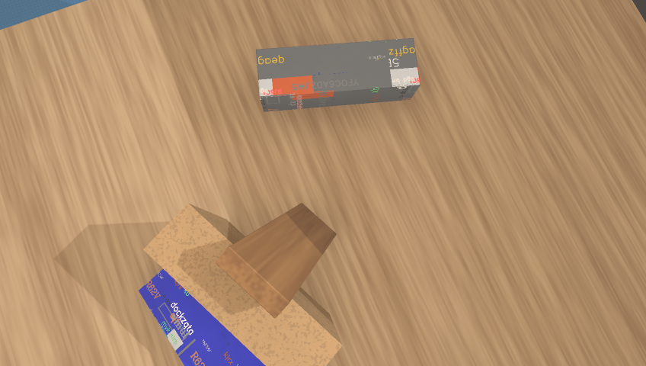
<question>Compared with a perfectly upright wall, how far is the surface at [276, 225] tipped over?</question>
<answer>21°</answer>
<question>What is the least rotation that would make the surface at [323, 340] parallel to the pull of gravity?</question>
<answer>90°</answer>
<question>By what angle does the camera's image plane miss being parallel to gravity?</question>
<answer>80°</answer>
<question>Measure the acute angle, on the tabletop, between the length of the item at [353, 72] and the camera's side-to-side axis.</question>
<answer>6°</answer>
